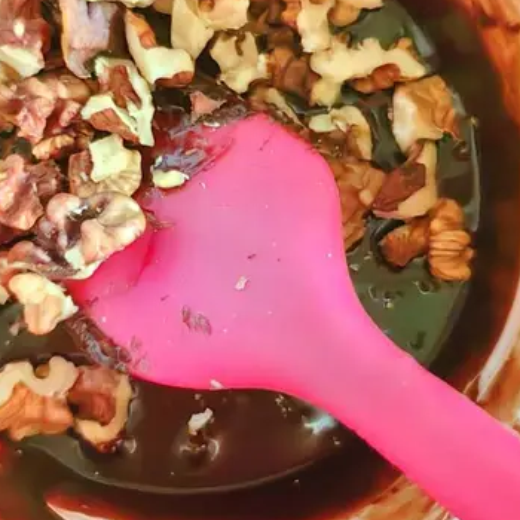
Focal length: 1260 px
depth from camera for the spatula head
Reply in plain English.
It's roughly 9.9 in from the lens.
